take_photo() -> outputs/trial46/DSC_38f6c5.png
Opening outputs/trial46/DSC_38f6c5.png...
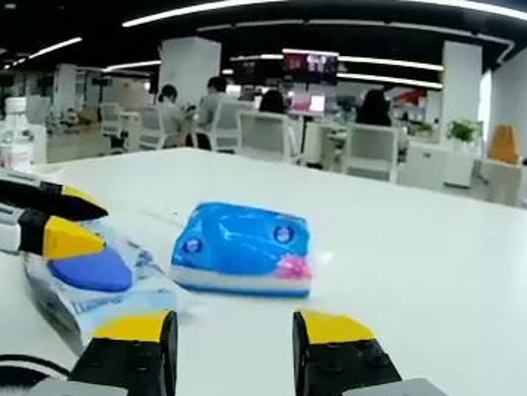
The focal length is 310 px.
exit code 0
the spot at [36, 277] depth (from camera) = 8.3 inches
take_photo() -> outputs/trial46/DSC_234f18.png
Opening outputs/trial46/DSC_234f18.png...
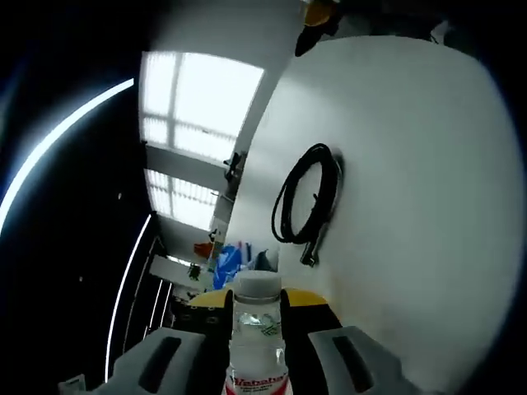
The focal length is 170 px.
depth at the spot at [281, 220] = 10.1 inches
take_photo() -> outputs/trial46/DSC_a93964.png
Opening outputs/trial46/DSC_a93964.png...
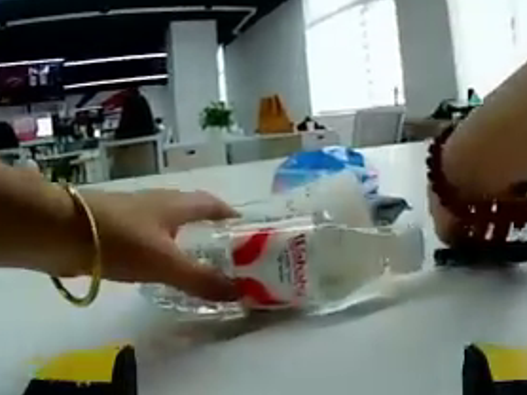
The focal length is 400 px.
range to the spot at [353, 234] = 9.5 inches
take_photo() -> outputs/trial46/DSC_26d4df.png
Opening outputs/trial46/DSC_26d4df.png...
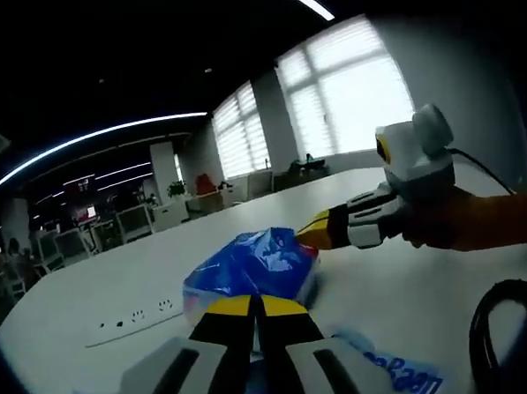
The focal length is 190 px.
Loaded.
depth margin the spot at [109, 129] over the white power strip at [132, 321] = 98.6 inches
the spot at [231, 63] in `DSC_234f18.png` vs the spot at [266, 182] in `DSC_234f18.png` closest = the spot at [266, 182] in `DSC_234f18.png`
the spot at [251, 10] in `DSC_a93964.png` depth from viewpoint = 231.4 inches
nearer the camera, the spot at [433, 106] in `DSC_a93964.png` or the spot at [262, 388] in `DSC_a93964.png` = the spot at [262, 388] in `DSC_a93964.png`
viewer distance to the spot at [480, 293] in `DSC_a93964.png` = 8.8 inches
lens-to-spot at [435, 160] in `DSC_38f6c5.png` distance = 107.9 inches
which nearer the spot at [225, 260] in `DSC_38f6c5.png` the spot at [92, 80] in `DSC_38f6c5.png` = the spot at [225, 260] in `DSC_38f6c5.png`
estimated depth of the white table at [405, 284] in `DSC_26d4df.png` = 5.3 inches
